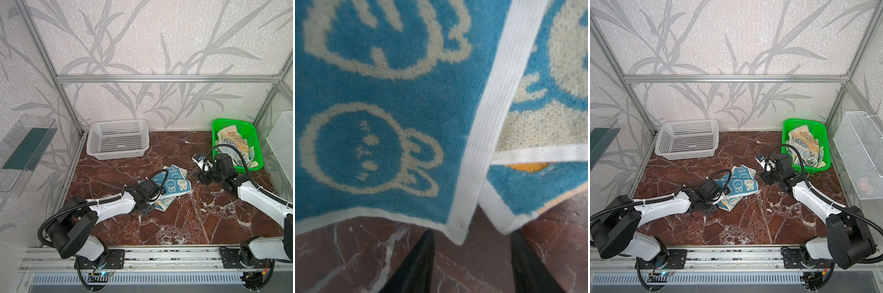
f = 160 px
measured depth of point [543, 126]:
6.2 cm.
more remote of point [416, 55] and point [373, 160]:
Point [373, 160].
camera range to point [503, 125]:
6.9 cm.
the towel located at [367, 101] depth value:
8.7 cm.
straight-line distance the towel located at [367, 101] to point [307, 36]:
3.1 cm.
